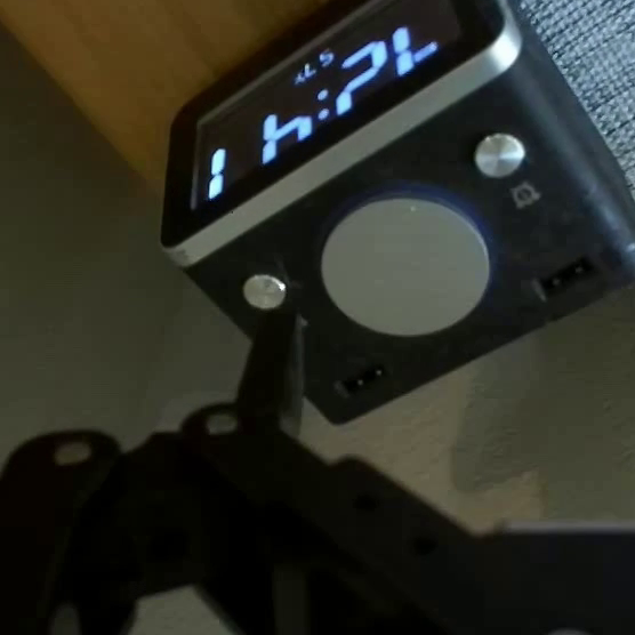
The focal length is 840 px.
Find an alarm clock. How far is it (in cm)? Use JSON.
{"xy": [367, 183], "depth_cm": 19.1}
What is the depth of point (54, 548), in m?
0.09
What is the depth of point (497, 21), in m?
0.18
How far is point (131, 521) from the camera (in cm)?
11.1
